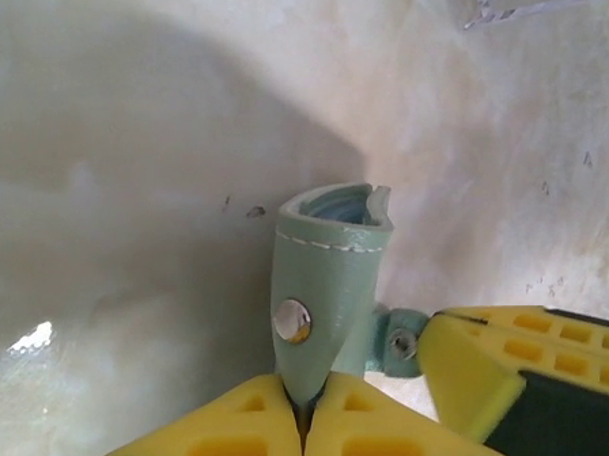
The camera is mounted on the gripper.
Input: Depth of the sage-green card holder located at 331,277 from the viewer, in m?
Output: Looks like 0.073 m.
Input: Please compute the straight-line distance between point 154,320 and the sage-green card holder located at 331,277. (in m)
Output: ~0.060 m
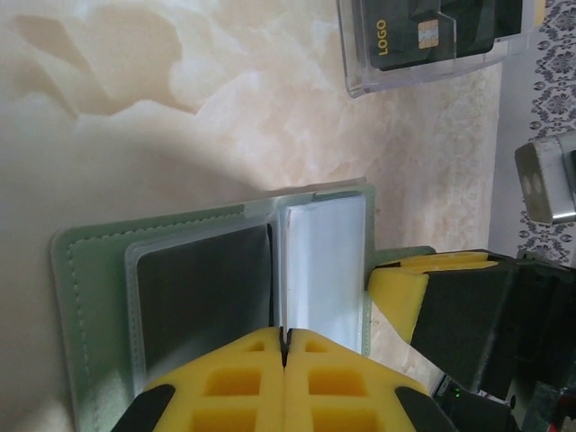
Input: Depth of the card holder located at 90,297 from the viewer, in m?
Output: Looks like 0.087 m.
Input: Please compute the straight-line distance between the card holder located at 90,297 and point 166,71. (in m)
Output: ~0.063 m
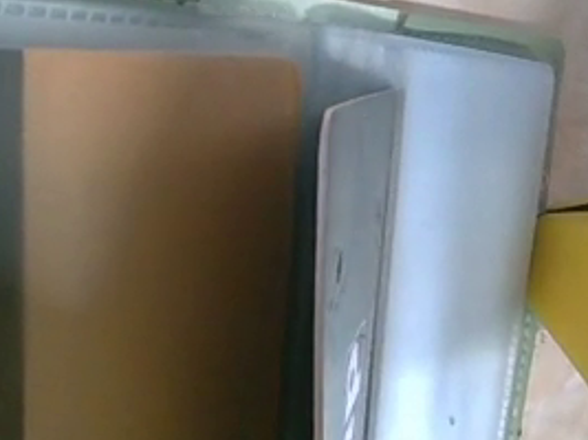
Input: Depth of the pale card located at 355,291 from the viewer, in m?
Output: Looks like 0.112 m.
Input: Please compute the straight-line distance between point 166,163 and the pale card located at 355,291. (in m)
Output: ~0.037 m
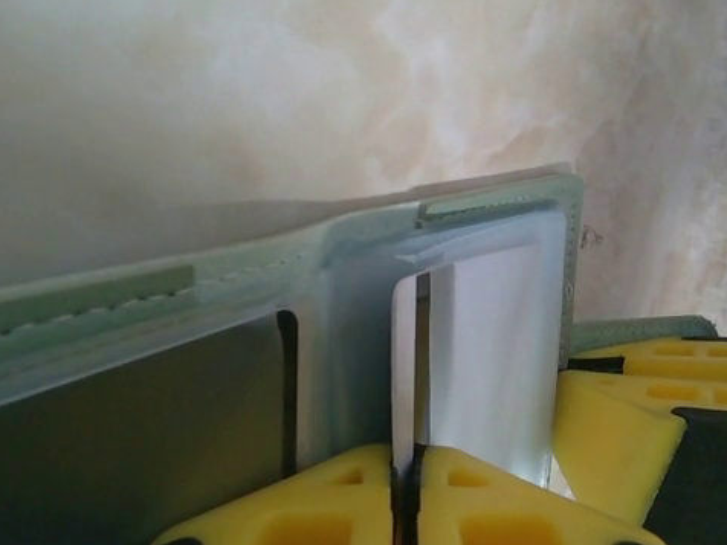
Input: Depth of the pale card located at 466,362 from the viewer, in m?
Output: Looks like 0.118 m.
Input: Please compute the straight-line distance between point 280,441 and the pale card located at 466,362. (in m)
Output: ~0.045 m
